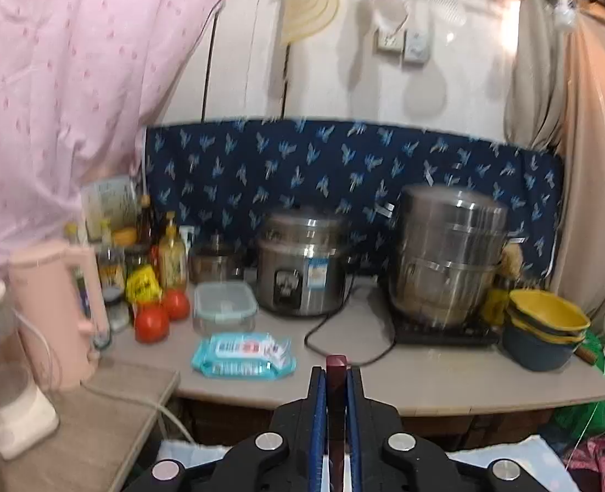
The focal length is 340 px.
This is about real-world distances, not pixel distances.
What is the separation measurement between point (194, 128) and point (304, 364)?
81.7 cm

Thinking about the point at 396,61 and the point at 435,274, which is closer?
the point at 435,274

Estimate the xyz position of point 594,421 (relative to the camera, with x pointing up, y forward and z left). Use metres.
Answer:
(-0.485, 0.601, -0.845)

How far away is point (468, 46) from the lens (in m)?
0.988

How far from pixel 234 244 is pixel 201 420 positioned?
0.588m

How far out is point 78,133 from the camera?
2.399ft

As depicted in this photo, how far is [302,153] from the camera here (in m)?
1.027

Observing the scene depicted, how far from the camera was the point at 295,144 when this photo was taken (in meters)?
1.021

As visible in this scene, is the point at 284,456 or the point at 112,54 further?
the point at 112,54

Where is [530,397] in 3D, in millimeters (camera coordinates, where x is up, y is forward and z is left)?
(-316, 552, -489)

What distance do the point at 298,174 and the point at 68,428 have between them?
0.906 m

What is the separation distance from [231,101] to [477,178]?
0.876 metres

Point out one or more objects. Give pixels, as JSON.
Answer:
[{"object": "dark red chopstick", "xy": [336, 458]}]

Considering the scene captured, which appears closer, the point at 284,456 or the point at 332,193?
the point at 284,456

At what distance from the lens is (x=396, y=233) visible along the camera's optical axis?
2.653ft

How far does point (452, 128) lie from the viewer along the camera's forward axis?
107.4 cm

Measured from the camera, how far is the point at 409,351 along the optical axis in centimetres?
73.6

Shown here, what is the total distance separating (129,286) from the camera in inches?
33.16
